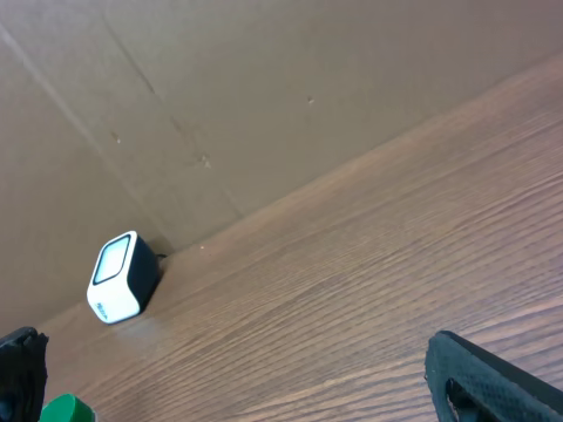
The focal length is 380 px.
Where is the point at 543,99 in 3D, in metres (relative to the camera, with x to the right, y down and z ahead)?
(0.308, -0.133, 0.478)

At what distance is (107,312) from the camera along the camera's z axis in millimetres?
570

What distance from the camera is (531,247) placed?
1.032 ft

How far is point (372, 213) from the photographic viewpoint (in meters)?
0.47

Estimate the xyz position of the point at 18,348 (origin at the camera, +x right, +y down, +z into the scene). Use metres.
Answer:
(-0.058, 0.030, 0.078)

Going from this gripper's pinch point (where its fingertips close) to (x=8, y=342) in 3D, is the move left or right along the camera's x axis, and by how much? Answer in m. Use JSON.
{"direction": "left", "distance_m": 0.050}

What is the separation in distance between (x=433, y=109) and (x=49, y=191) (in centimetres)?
65.2

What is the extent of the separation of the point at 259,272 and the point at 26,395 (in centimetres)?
40.9

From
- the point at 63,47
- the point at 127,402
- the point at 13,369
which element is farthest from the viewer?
the point at 63,47

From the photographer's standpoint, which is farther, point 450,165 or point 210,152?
point 210,152

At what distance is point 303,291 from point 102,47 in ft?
1.48

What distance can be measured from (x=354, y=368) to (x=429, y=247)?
13.7 cm

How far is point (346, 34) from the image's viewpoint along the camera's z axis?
1.742ft

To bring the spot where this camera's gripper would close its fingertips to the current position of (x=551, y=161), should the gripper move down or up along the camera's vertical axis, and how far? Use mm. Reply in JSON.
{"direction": "up", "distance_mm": 82}

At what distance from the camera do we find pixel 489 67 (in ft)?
1.82

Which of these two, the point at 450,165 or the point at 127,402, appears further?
the point at 450,165

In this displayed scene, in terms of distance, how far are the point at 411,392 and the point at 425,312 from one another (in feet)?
0.23

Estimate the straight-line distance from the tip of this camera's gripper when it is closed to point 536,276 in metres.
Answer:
0.28

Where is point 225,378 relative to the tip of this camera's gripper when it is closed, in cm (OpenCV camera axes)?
(-4.5, 12.7, 27.0)

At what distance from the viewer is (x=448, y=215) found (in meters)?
0.39

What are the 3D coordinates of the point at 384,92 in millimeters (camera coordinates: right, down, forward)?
(148, -174, 569)

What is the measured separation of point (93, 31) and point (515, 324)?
0.60 meters

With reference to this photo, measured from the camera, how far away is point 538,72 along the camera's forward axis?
0.54m

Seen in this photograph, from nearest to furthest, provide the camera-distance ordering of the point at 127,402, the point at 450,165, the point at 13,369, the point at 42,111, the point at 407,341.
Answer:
the point at 13,369, the point at 407,341, the point at 127,402, the point at 450,165, the point at 42,111

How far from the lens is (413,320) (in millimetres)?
313

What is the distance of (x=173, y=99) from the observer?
56.9 centimetres

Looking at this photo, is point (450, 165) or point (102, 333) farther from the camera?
point (102, 333)
